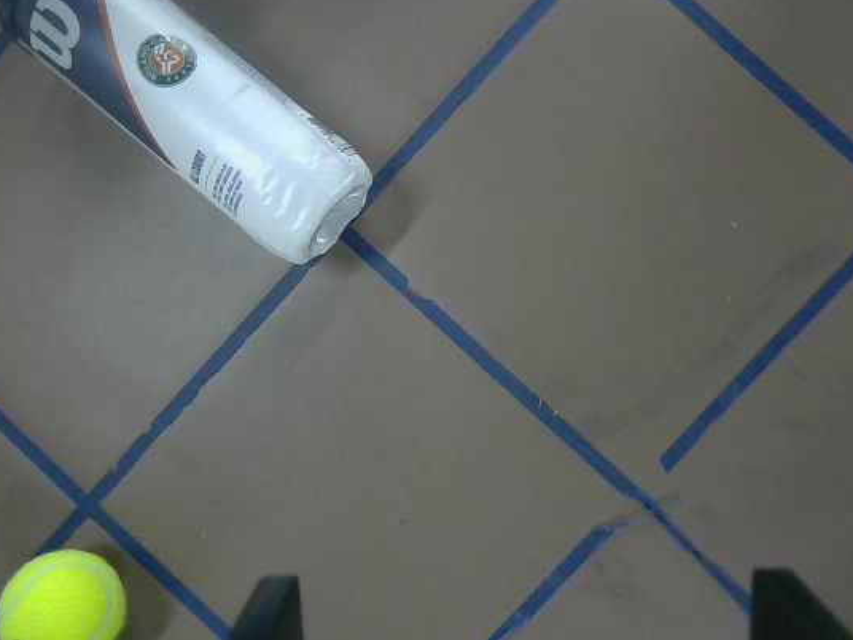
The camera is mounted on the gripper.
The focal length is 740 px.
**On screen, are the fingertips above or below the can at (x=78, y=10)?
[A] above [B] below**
B

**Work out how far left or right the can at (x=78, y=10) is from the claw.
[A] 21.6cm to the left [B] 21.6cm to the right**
A

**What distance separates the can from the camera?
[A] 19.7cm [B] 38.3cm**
B

